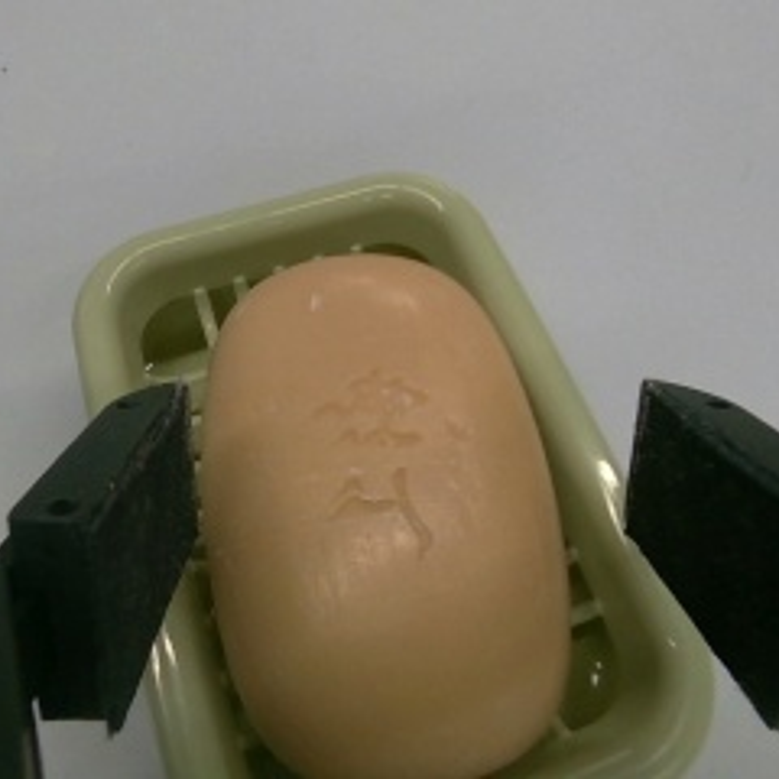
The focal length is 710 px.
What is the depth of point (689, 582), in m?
0.08
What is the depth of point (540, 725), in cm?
10.4
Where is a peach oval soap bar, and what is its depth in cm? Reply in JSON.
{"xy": [381, 537], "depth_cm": 10.2}
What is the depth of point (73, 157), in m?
0.19
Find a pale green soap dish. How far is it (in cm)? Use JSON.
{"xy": [163, 287], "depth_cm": 14.5}
